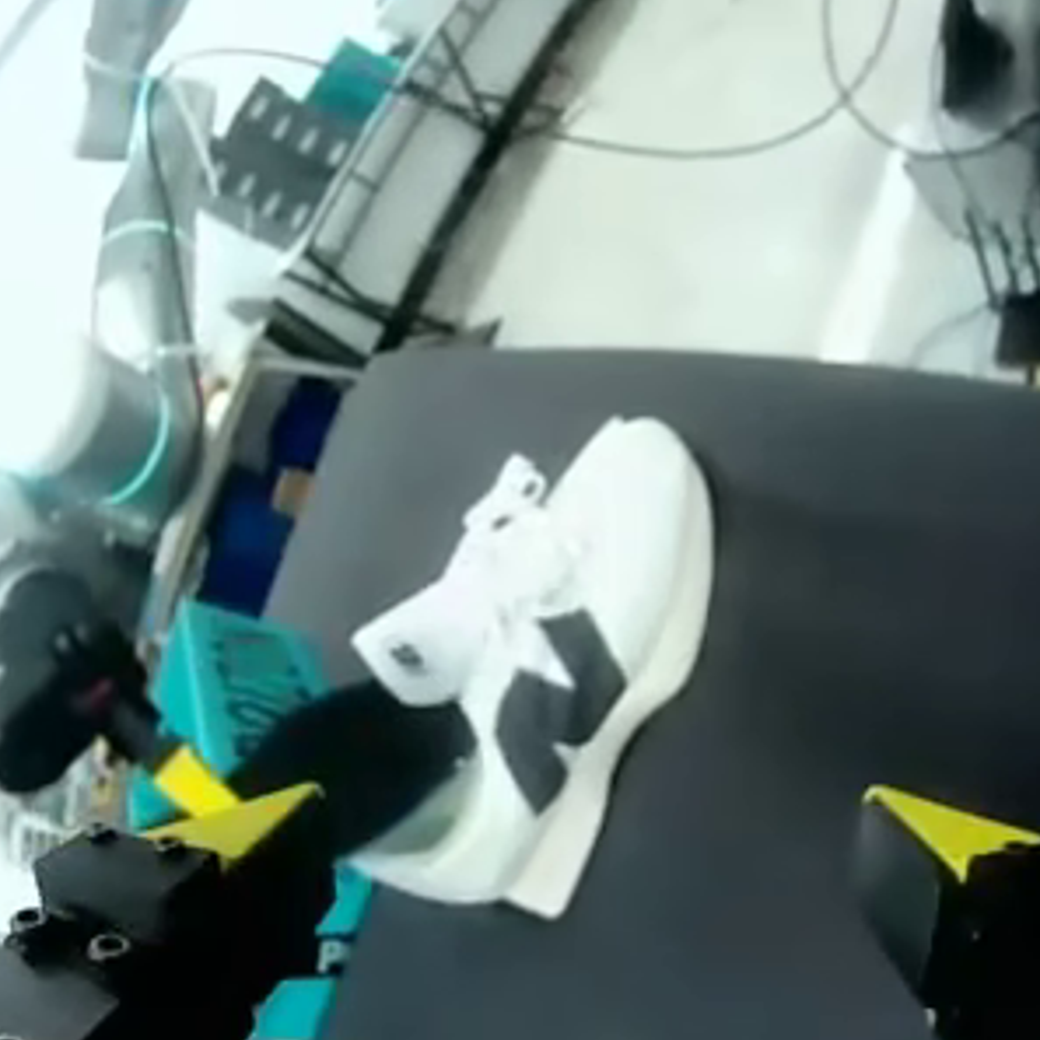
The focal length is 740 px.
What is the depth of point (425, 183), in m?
3.168
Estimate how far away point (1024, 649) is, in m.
0.250
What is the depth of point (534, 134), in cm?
311.5
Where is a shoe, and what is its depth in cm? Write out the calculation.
Position in the image: (562, 625)
Endpoints: (415, 597), (647, 720)
Size in pixels = sqrt((647 - 415)^2 + (720 - 597)^2) = 263 px
Real size: about 13.4 cm
Depth = focal length * real size / size in pixels = 740 * 13.4 / 263 = 37.7 cm
